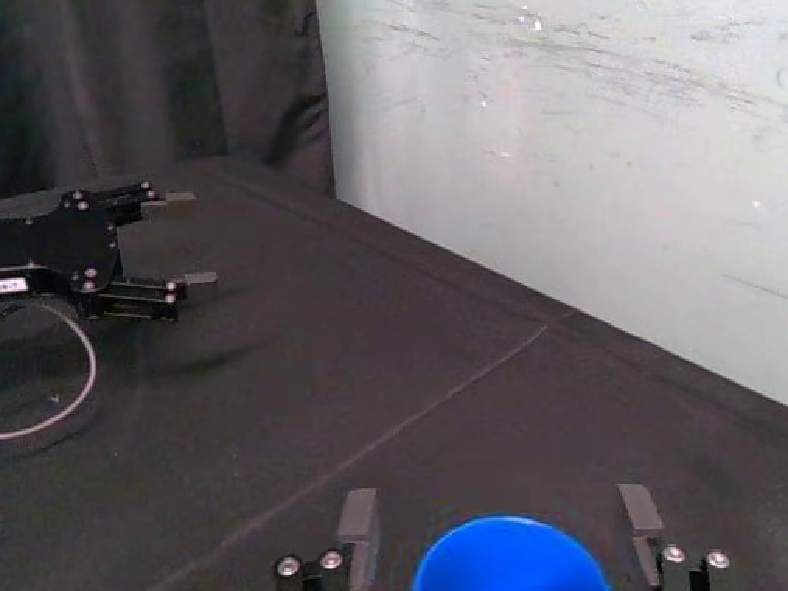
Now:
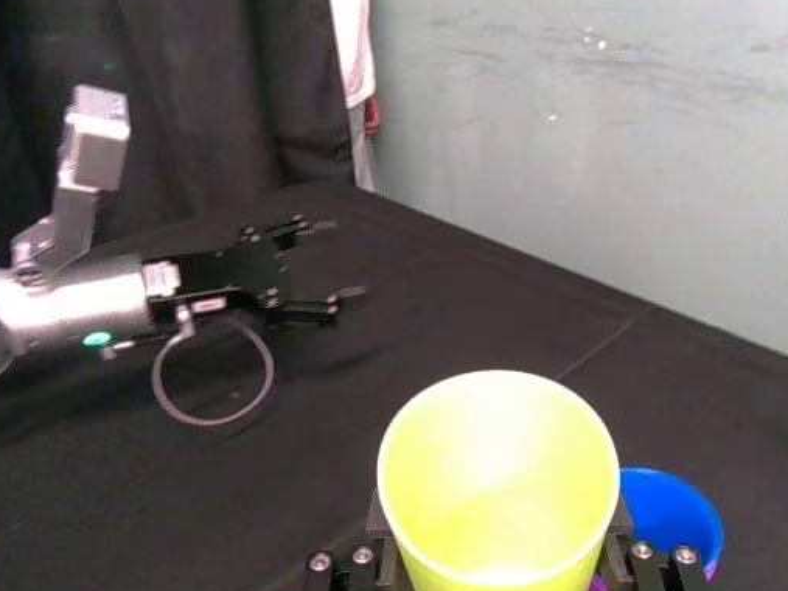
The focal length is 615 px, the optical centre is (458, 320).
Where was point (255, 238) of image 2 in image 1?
[83, 206]
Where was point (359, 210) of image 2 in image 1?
[254, 188]
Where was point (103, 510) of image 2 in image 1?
out of view
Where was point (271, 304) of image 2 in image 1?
[88, 287]
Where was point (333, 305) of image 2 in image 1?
[172, 293]
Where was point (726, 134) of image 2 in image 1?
[663, 129]
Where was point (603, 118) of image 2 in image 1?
[536, 107]
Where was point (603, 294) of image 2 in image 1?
[519, 296]
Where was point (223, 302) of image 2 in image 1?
[22, 283]
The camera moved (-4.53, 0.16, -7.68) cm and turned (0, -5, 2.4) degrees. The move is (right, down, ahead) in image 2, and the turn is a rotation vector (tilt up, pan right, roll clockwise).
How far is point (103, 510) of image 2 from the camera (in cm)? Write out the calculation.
Match in image 1: out of view, so can't triangulate
Depth by eye ≈ 40.5 cm
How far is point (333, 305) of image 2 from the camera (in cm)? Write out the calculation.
Match in image 1: (172, 293)
Lens distortion: small
With the camera's turn undone = (172, 293) rotated by (0, 5, -2.4) degrees = (234, 304)
Parallax in x = 234 − 333 = -99 px
Pixels from centre = 234 − 458 = -224 px
Depth = (focal length × move right − pixels from centre × move ahead) ÷ parallax = (615 × (-4.53) − (-224) × (-7.68)) ÷ (-99) = (-2785.95 − 1720.32) ÷ (-99) = -4506.27 ÷ (-99) = 45.5 cm
